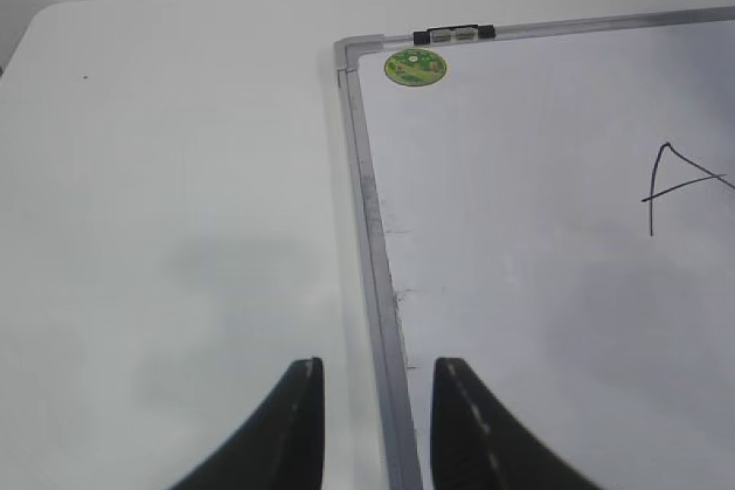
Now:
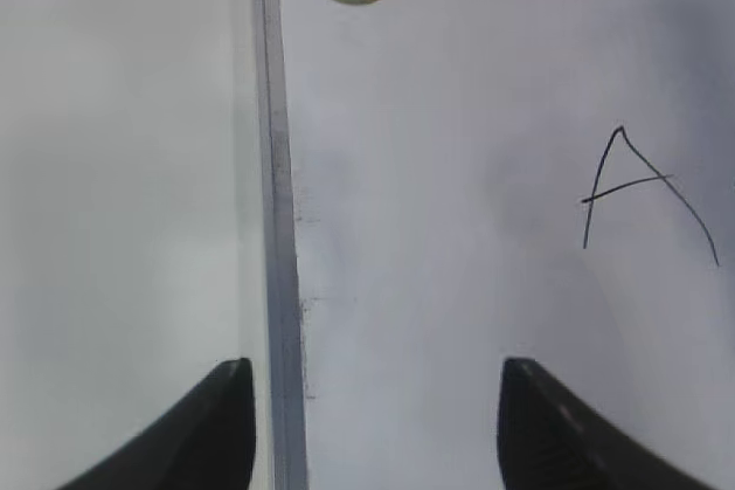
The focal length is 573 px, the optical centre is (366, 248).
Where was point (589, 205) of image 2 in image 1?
[649, 203]
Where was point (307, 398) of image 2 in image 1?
[408, 368]
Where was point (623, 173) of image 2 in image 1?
[676, 176]
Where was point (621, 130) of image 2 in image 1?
[667, 145]
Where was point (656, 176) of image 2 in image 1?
[709, 176]
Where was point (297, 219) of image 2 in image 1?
[386, 234]
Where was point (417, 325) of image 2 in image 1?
[501, 306]
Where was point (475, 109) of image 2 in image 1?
[530, 143]
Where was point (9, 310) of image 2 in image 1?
[163, 313]
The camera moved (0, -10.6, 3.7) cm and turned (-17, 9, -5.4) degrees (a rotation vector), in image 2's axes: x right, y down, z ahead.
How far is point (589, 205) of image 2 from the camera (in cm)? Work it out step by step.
Same point in image 1: (649, 203)
Lens distortion: small
With the camera's turn undone = (649, 203) rotated by (17, -9, 5.4) degrees = (568, 55)
Parallax in y = 55 - 205 = -150 px
Pixels from centre = 55 - 248 = -193 px
Depth = (focal length · move down - pixels from centre · move ahead) / parallax = (573 · (-10.6) - (-193) · 3.7) / (-150) = (-6073.8 - (-714.1)) / (-150) = -5359.7 / (-150) = 35.7 cm
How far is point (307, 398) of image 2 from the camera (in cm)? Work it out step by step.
Same point in image 1: (408, 368)
Lens distortion: small
With the camera's turn undone = (408, 368) rotated by (17, -9, 5.4) degrees = (314, 195)
Parallax in y = 195 - 398 = -203 px
Pixels from centre = 195 - 248 = -53 px
Depth = (focal length · move down - pixels from centre · move ahead) / parallax = (573 · (-10.6) - (-53) · 3.7) / (-203) = (-6073.8 - (-196.1)) / (-203) = -5877.7 / (-203) = 29.0 cm
